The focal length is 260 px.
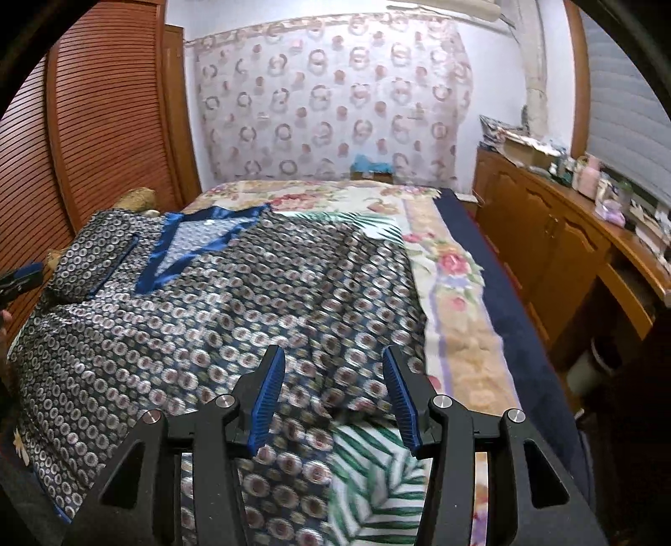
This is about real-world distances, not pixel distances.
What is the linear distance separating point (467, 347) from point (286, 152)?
1.996 m

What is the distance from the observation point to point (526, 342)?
51.3 centimetres

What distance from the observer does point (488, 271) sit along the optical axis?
73.9 cm

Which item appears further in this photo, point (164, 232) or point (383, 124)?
point (383, 124)

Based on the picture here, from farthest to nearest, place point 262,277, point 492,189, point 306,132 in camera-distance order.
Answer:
point 306,132, point 492,189, point 262,277

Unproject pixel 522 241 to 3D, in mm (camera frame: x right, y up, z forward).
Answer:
(1080, 255, 1195)

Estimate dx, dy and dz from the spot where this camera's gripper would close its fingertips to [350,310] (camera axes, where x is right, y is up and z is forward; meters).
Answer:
(0.014, 0.015, 0.105)

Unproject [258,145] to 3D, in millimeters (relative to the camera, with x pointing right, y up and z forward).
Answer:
(-628, 1180, 1908)

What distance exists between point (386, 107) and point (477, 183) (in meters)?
0.943

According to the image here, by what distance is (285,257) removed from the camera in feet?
1.034

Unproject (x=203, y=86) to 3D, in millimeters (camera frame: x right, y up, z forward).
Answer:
(-1146, 1754, 1570)

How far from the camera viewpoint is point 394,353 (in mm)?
109

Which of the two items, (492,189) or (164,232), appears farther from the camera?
(492,189)

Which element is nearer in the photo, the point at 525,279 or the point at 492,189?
the point at 525,279

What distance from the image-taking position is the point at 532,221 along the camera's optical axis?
108.2 cm

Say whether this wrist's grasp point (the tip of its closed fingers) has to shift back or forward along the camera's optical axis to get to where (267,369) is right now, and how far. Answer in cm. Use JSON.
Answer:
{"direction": "back", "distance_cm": 3.0}

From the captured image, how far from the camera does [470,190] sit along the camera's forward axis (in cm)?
191.0

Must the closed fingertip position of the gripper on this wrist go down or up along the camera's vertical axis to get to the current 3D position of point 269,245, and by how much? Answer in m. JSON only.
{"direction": "up", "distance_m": 0.090}

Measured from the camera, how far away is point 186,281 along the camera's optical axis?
0.922ft

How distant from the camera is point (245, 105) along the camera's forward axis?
5.550 feet

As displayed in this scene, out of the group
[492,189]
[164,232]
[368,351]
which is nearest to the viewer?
[368,351]

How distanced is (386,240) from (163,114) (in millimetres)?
1426

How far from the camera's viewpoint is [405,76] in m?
1.431

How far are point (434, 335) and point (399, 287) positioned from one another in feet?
1.137

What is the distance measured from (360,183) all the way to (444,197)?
466 millimetres

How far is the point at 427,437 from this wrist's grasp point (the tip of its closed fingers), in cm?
7.0

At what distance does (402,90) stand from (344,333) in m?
2.050
